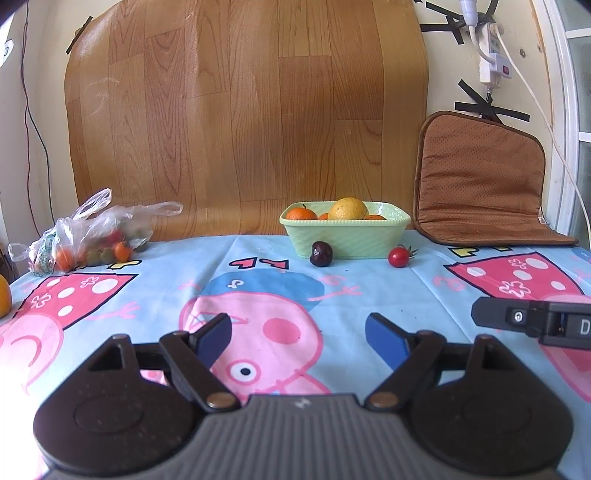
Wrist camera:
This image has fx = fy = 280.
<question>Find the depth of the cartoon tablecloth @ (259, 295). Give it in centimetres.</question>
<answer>26.8 centimetres</answer>
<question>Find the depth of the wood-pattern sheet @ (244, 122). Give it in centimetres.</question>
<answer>43.3 centimetres</answer>
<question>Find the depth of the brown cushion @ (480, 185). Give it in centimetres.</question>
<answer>47.0 centimetres</answer>
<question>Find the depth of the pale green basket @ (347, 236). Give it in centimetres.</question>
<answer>33.4 centimetres</answer>
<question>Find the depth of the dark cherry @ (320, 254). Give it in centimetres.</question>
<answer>32.4 centimetres</answer>
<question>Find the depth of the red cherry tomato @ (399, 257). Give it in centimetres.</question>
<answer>31.1 centimetres</answer>
